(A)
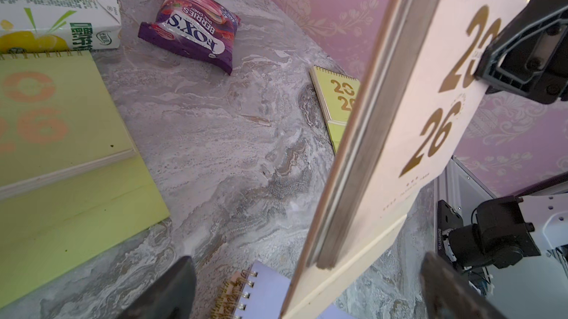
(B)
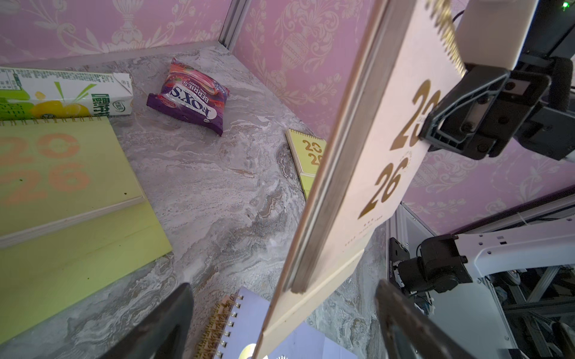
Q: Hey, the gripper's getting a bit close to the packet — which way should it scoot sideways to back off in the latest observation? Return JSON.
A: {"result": "right"}
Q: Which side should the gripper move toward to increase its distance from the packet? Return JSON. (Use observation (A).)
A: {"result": "right"}
